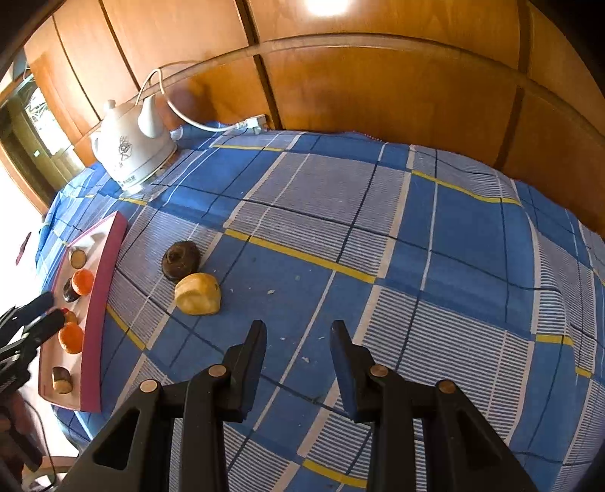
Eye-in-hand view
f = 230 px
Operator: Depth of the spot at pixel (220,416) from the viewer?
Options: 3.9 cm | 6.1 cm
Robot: 6.1 cm
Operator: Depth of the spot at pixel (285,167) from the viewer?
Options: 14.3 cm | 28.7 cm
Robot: 28.7 cm
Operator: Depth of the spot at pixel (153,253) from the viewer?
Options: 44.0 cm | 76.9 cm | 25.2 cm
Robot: 25.2 cm
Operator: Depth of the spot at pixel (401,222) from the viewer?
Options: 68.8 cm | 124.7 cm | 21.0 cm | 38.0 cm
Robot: 21.0 cm
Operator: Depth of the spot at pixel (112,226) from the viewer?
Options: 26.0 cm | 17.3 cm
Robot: 26.0 cm
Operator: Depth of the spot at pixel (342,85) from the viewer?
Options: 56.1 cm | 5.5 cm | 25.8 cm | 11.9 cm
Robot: 25.8 cm
